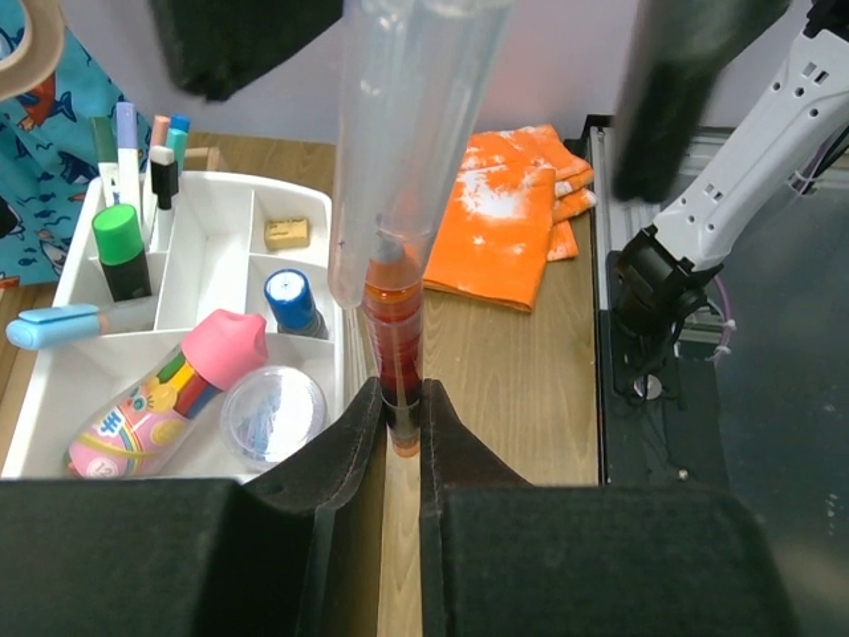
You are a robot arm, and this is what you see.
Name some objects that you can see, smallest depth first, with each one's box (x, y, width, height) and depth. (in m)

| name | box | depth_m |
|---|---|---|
| light blue marker | [5, 296, 152, 54] | 0.275 |
| pink cartoon bottle | [66, 309, 202, 170] | 0.285 |
| round clear container | [220, 366, 106, 105] | 0.303 |
| green cap bottle | [93, 204, 50, 61] | 0.304 |
| blue cap bottle | [264, 269, 64, 69] | 0.317 |
| white marker | [142, 146, 37, 105] | 0.331 |
| light blue marker | [166, 127, 21, 47] | 0.341 |
| white marker | [115, 102, 30, 125] | 0.348 |
| white marker | [90, 117, 29, 89] | 0.354 |
| yellow eraser | [264, 218, 45, 31] | 0.408 |
| white organizer tray | [1, 173, 349, 306] | 0.410 |
| blue patterned fabric | [0, 0, 123, 288] | 0.459 |
| orange cloth | [424, 125, 172, 186] | 0.670 |

